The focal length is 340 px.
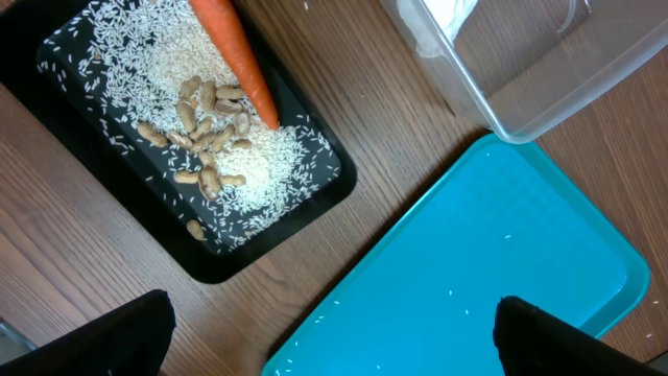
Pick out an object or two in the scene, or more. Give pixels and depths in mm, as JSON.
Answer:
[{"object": "black tray", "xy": [326, 190], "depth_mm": 347}, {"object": "carrot", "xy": [235, 52], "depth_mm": 283}]

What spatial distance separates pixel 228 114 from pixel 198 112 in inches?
1.05

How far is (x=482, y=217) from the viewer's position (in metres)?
0.373

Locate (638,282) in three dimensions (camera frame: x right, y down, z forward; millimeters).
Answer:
(368, 114, 407)

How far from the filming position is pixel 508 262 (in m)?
0.392

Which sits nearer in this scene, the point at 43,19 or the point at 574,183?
the point at 43,19

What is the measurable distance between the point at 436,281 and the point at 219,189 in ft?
0.855

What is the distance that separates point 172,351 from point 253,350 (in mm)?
91

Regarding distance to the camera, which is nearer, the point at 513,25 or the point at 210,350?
the point at 513,25

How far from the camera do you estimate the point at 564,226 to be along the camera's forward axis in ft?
1.265

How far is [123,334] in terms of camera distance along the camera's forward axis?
74 mm

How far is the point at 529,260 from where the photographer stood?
0.394m

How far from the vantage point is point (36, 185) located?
1.055 ft

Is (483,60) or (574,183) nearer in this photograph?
(483,60)

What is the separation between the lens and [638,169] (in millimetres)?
376

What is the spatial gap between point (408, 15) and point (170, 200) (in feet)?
0.901

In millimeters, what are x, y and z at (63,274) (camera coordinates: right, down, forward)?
(-282, 89, 348)

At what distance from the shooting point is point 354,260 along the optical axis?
37.6 centimetres
